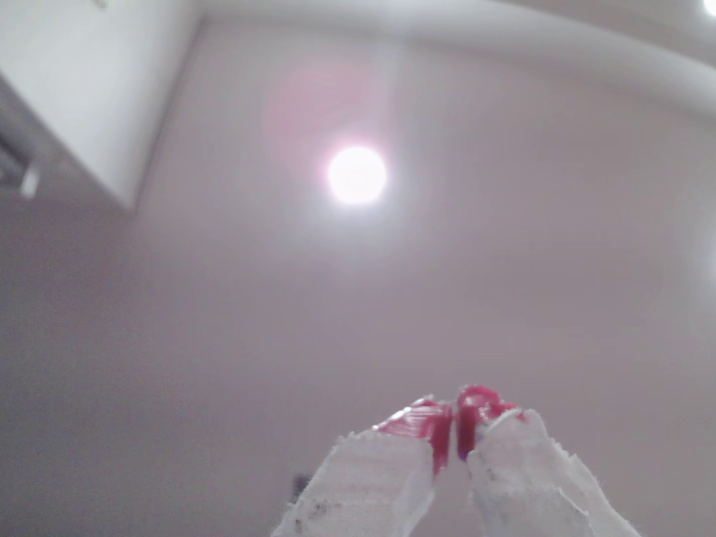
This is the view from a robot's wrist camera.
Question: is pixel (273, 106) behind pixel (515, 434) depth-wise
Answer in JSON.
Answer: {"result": true}

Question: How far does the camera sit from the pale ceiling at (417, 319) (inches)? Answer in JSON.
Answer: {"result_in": 38.2}

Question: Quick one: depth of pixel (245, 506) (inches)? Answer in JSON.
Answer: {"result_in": 35.4}

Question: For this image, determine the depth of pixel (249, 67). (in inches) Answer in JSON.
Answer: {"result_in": 41.7}

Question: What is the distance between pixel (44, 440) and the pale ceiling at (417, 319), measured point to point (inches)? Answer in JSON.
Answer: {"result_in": 27.3}

